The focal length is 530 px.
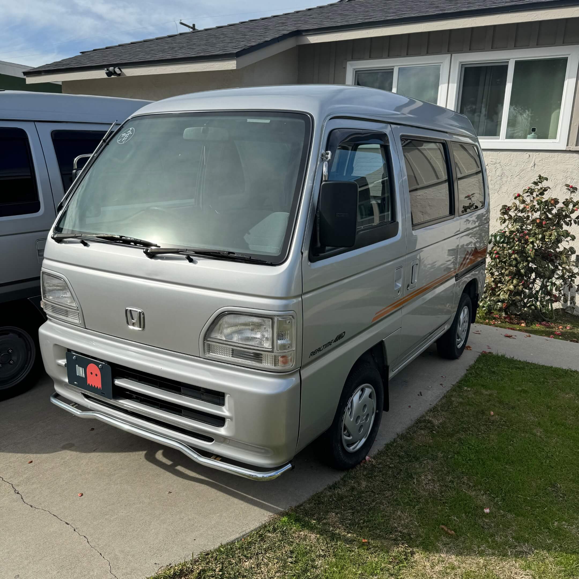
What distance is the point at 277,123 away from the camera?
2.96 meters

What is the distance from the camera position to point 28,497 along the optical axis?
314cm

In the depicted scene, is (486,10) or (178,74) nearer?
(486,10)

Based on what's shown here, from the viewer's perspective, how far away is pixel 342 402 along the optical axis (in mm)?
3217

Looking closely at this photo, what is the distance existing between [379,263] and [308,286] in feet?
2.88

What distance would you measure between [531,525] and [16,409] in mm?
3789

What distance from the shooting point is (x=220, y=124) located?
10.3ft

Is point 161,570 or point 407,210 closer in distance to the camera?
point 161,570

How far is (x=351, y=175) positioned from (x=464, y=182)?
7.78 feet

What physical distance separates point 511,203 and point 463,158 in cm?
378

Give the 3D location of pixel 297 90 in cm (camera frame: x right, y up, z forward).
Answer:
(5, 118, 313)

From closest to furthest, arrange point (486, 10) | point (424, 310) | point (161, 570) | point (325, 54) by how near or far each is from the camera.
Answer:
1. point (161, 570)
2. point (424, 310)
3. point (486, 10)
4. point (325, 54)

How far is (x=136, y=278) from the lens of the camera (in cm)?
282

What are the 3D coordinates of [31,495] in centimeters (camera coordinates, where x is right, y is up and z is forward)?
(-155, -124, 316)

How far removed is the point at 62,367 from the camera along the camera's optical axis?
3230 mm

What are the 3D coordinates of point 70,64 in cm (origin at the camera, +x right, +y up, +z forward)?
(-477, 491, 1148)

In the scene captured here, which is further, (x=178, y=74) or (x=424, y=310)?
(x=178, y=74)

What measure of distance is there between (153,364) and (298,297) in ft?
2.89

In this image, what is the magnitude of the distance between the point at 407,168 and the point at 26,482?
10.7 feet

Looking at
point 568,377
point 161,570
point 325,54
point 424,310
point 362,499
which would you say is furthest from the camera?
point 325,54

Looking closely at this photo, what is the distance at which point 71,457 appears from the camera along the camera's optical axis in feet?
11.7

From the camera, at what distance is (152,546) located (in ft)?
9.15

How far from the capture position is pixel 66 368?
3209 millimetres
